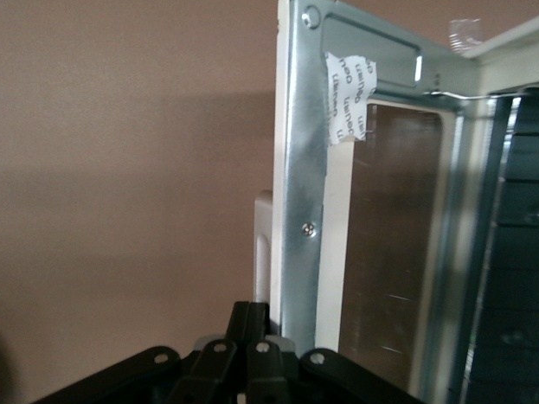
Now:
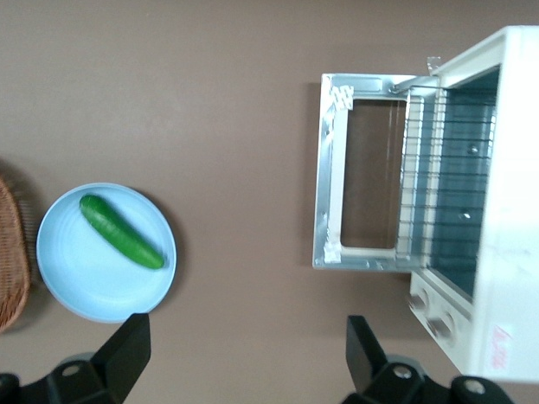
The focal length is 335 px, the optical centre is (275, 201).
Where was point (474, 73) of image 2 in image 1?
out of view
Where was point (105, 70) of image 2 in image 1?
out of view
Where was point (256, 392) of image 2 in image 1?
out of view
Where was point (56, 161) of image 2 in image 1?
out of view
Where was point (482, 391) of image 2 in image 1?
on the gripper
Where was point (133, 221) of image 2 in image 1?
out of view
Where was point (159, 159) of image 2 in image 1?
out of view
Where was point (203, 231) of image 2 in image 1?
[38, 345]
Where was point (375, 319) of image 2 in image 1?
out of view
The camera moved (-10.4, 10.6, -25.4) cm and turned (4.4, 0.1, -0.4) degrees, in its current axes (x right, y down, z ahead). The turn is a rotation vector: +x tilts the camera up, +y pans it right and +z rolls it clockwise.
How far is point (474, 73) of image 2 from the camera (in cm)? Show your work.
In image 1: out of view, so can't triangulate
Depth ≈ 36.1 cm
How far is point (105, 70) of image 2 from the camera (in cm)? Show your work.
In image 1: out of view, so can't triangulate
Depth ≈ 52.0 cm
